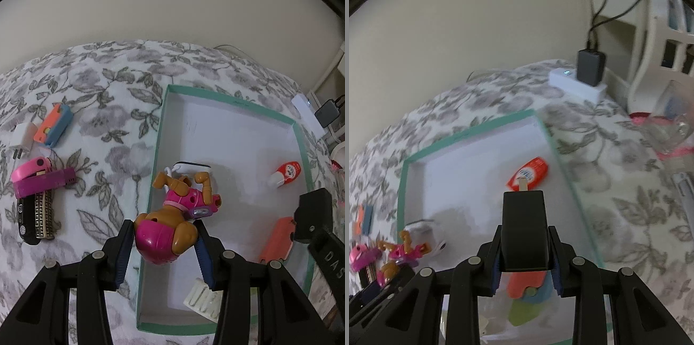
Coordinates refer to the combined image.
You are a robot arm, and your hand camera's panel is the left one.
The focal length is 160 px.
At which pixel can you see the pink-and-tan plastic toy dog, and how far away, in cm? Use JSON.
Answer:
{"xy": [175, 220], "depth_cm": 10.2}

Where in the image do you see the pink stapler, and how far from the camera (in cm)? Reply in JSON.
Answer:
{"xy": [32, 172], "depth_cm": 13.1}

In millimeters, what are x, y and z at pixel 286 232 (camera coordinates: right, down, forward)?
(145, 71, 158)

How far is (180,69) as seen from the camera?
10.62 inches

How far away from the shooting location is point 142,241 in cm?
9.4

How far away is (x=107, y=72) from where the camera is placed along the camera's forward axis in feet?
0.824

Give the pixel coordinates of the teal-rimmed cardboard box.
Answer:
(303, 149)

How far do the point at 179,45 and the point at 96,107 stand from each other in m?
0.276

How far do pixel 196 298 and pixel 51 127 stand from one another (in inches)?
10.55

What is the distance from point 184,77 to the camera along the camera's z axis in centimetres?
25.9

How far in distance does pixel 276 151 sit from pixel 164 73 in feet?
0.763

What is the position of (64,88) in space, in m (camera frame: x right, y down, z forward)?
(-0.201, -0.166, 0.231)

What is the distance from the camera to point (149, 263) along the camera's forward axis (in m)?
0.149

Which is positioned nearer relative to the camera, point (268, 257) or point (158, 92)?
point (268, 257)

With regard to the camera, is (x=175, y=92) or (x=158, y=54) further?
(x=158, y=54)

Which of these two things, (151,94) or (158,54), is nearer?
(151,94)

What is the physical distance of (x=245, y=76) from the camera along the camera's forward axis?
0.967 ft

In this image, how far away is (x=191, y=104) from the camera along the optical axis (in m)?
0.231

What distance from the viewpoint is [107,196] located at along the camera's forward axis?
172 mm

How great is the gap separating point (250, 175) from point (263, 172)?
0.025 m

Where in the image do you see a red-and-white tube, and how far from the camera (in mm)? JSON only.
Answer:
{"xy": [285, 172], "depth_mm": 186}
